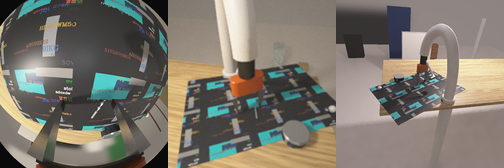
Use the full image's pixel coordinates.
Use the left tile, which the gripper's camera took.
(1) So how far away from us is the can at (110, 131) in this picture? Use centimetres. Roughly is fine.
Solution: 15 cm
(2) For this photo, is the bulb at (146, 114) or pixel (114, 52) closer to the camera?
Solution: pixel (114, 52)
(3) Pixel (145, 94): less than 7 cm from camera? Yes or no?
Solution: no
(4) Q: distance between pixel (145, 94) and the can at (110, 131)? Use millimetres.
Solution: 151 mm
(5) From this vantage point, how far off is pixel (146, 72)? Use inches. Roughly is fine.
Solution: 3 in
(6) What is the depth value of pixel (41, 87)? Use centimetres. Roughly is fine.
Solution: 9 cm
